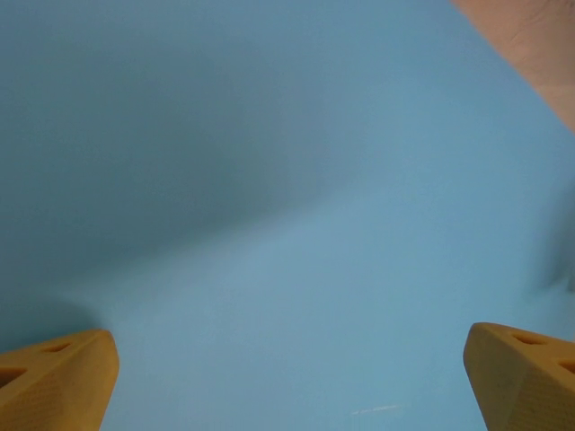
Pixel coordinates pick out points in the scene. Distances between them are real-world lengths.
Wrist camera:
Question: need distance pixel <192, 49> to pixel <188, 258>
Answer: ~0.062 meters.

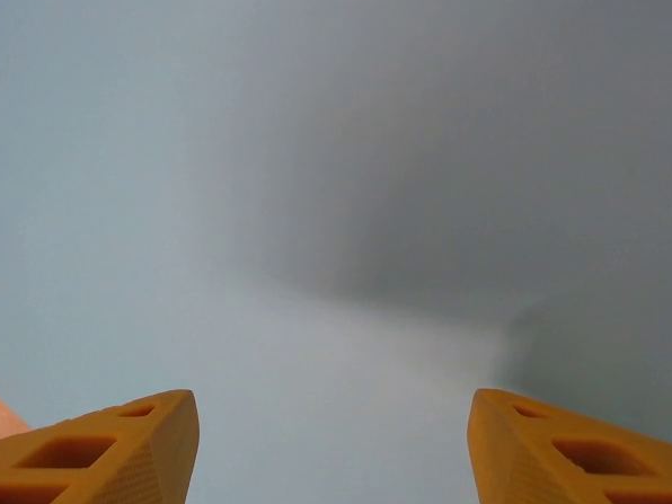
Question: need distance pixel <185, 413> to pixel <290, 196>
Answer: ~0.059 meters.

